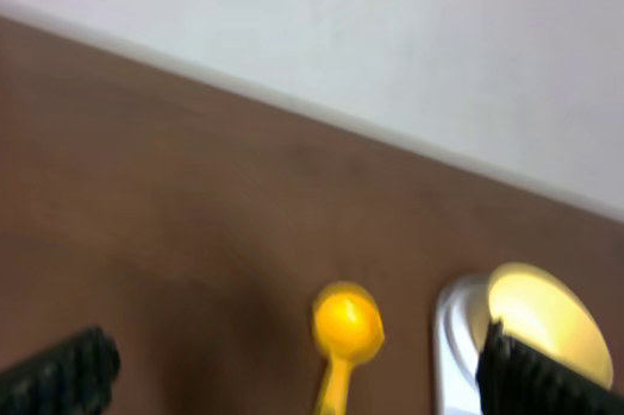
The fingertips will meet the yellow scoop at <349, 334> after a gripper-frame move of 0.049 meters to the right, 0.201 meters down and 0.218 meters forward.
